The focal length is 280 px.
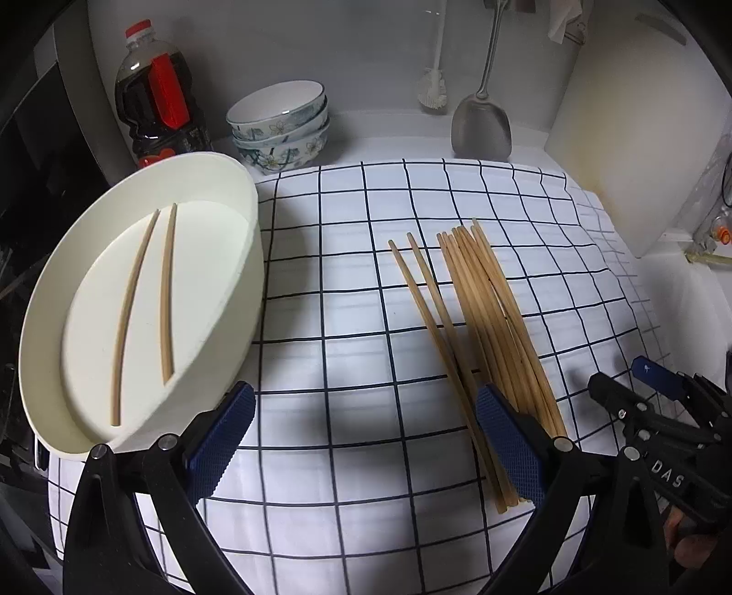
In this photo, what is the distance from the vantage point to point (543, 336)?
0.206m

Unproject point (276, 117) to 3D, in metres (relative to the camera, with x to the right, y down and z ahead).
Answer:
(-0.088, -0.183, 0.219)

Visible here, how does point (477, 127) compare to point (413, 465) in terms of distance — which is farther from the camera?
point (477, 127)

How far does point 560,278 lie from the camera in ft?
0.769

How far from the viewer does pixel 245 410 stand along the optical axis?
0.098m

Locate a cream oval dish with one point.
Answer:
(238, 256)

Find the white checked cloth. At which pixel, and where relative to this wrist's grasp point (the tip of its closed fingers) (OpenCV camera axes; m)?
(348, 275), offset (-0.015, -0.060, 0.102)

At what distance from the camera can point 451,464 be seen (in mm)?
158

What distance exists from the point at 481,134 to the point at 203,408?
40.2 cm

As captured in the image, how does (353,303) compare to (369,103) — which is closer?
(353,303)

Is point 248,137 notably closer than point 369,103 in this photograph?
Yes

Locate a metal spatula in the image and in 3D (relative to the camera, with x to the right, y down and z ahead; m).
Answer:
[481, 124], at (0.146, -0.231, 0.281)

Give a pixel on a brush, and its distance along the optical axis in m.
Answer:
(433, 87), 0.296 m

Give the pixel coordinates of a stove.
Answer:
[28, 151]

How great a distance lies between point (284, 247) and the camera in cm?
24.8

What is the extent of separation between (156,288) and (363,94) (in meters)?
0.354

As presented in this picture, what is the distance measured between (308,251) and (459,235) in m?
0.144

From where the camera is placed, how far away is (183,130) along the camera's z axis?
22.0 cm

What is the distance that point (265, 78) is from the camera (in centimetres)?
26.4

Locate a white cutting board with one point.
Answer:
[641, 128]

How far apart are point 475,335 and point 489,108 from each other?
0.300m

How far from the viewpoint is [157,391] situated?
6.00 inches

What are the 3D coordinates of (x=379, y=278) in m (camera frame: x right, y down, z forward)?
(0.011, -0.023, 0.232)
